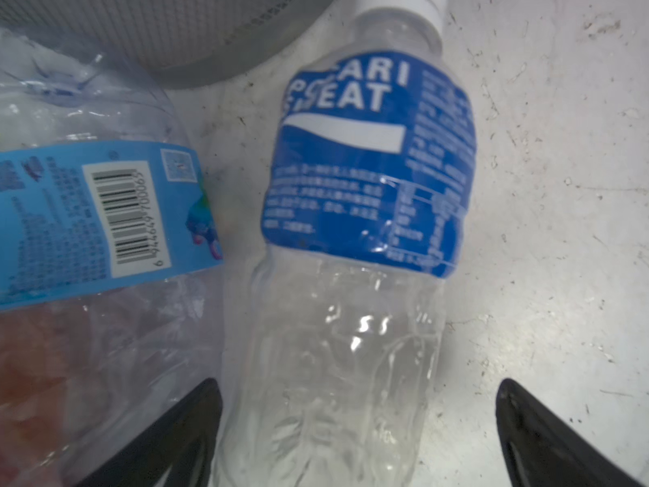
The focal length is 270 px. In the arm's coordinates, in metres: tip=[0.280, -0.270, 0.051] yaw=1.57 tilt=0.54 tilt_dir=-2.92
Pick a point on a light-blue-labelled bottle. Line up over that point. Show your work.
Light-blue-labelled bottle: pixel (83, 210)
Going straight down, the gripper lands at: (367, 360)
Error right in the picture ~ -0.092 m
Error up in the picture ~ 0.061 m
Picture right, in the arm's axes = (cos(yaw), sin(yaw)) = (cos(1.57), sin(1.57)) = (0.001, 1.000)
Picture up, in the arm's axes = (-sin(yaw), cos(yaw)) = (-1.000, 0.001)
Move = error right * picture right + error up * picture up = -0.092 * (0.001, 1.000) + 0.061 * (-1.000, 0.001) = (-0.061, -0.092) m
Goal = tip + move = (0.280, -0.270) + (-0.061, -0.092) = (0.219, -0.362) m
Distance to move = sqrt((-0.061)**2 + (-0.092)**2) = 0.110 m
Lined up before moving (within 0.02 m)? 0.110 >= 0.02, so no
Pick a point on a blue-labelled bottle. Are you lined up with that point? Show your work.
Blue-labelled bottle: pixel (358, 190)
Going straight down, the gripper lands at: (367, 360)
Error right in the picture ~ 0.004 m
Error up in the picture ~ 0.059 m
Picture right, in the arm's axes = (cos(yaw), sin(yaw)) = (cos(1.57), sin(1.57)) = (0.001, 1.000)
Picture up, in the arm's axes = (-sin(yaw), cos(yaw)) = (-1.000, 0.001)
Move = error right * picture right + error up * picture up = 0.004 * (0.001, 1.000) + 0.059 * (-1.000, 0.001) = (-0.059, 0.004) m
Goal = tip + move = (0.280, -0.270) + (-0.059, 0.004) = (0.221, -0.266) m
Distance to move = sqrt((-0.059)**2 + 0.004**2) = 0.059 m
Lined up (within 0.02 m)? 0.059 >= 0.02, so no
